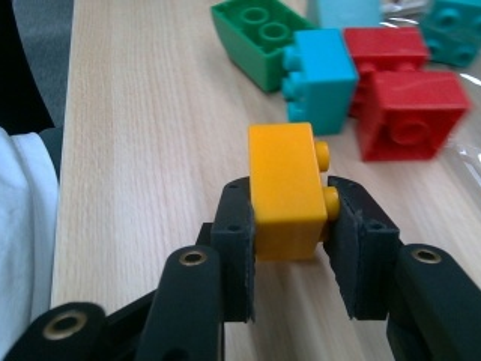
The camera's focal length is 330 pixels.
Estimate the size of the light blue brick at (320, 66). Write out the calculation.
True size ≈ 4.3 cm
Opposite edges: (320, 29), (320, 134)
Size in the image = 134 − 29 = 105 px
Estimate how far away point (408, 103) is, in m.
0.113
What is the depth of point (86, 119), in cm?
15.3
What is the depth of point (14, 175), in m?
0.187
